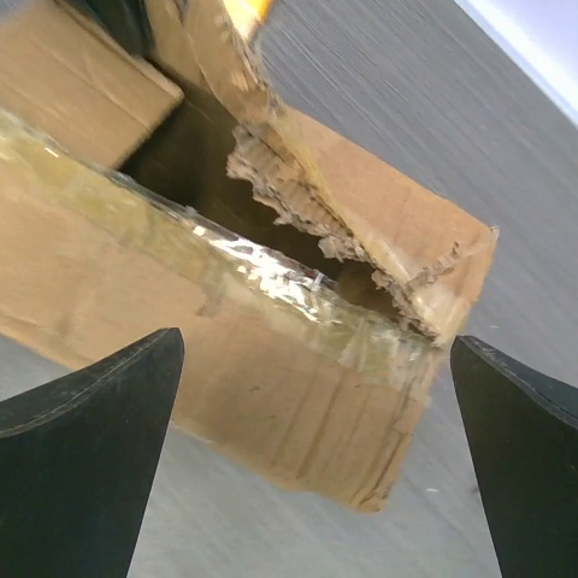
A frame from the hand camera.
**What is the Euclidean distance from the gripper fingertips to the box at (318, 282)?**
59 mm

